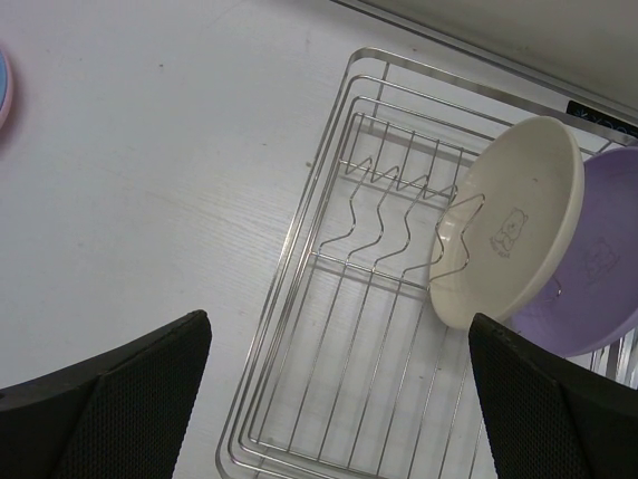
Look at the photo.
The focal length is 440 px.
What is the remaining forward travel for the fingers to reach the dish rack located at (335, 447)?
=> 6.2 cm
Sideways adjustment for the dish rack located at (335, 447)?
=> left: 1.7 cm
